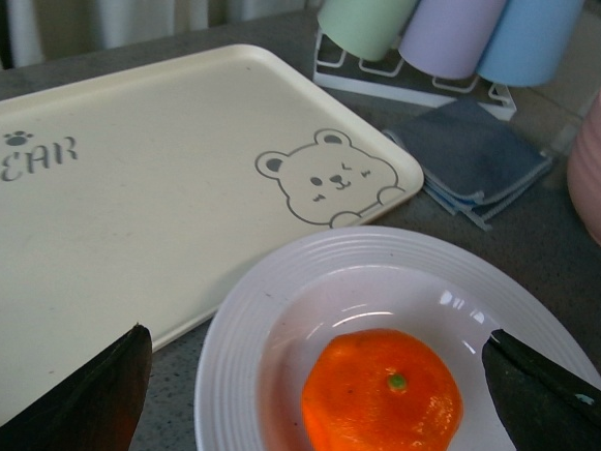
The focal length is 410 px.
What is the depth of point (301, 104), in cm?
41.4
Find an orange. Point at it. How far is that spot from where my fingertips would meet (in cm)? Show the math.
Where the fingertips would meet: pixel (312, 341), depth ≈ 10.2 cm
Orange: pixel (382, 403), depth ≈ 17.4 cm
Forward = object depth − fingertip depth = 17.4 − 10.2 = 7.2 cm
Right of the fingertips ≈ 3.6 cm
Down from the fingertips ≈ 4.2 cm
Total distance = √(forward² + right² + down²) = √(7.2² + 3.6² + 4.2²) = 9.1 cm
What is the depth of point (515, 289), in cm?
25.4
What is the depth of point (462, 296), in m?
0.25
